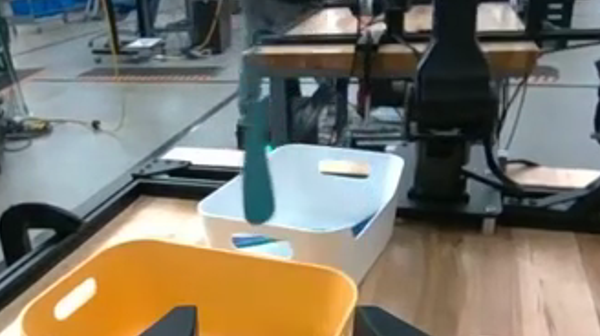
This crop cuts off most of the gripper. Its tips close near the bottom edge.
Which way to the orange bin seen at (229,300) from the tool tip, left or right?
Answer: My answer: left.
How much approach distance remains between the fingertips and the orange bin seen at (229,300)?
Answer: I'd say 31.3 cm.
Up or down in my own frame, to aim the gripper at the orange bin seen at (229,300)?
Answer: Move down.
